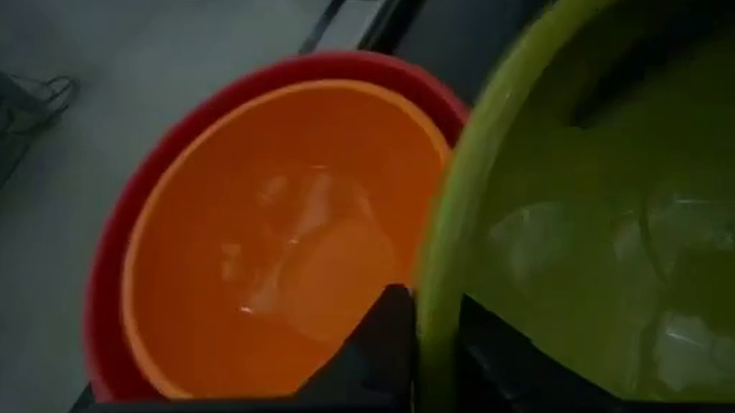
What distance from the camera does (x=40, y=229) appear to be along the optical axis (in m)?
1.844

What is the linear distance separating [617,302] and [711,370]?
1.37 inches

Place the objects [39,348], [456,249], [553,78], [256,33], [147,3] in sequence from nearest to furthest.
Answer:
[456,249], [553,78], [39,348], [256,33], [147,3]

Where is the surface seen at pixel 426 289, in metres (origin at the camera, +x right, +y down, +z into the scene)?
(0.011, 0.015, 0.083)

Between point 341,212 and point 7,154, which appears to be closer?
point 341,212

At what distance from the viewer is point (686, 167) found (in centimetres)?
13.2

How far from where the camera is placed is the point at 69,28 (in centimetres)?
255.6

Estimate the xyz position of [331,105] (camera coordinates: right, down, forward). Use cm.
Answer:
(-2.3, -6.5, 30.8)

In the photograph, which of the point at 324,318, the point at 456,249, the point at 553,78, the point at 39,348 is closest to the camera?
the point at 456,249

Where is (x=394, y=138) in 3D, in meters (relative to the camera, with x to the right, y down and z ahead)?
(0.017, -0.040, 0.283)

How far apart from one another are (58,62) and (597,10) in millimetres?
2884

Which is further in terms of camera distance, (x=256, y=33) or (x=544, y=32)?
(x=256, y=33)

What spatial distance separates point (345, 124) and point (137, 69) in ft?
6.967

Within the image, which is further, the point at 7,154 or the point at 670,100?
the point at 7,154

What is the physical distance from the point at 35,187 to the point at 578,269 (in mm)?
2347

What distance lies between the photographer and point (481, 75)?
385mm

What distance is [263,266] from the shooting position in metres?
0.331

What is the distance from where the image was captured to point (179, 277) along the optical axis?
31.2 centimetres

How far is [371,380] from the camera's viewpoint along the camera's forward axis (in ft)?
0.204

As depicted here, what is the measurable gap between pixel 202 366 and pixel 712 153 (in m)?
0.269

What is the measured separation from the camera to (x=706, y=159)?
0.430ft

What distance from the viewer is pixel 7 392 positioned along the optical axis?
148.2 cm

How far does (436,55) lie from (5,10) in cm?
355.9
